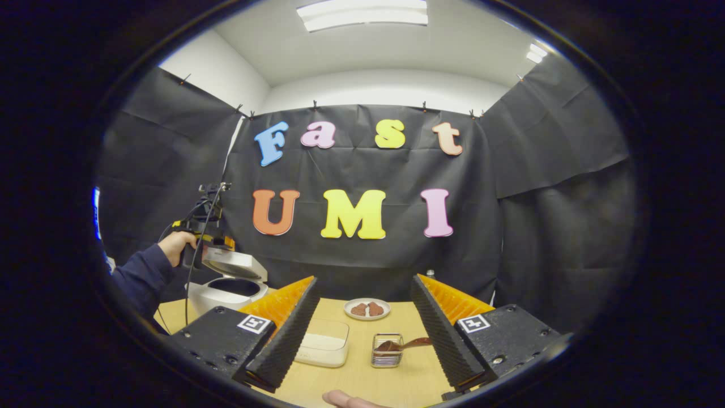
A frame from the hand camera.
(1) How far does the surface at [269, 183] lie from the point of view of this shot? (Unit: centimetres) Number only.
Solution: 102.3
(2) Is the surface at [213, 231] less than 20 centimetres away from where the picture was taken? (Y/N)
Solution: N
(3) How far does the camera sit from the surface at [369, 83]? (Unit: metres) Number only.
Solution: 1.481
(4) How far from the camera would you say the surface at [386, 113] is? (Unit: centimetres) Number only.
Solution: 112.6
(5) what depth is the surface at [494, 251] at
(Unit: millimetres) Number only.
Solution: 884
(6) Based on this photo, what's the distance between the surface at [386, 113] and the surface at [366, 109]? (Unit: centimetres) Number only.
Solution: 15.0
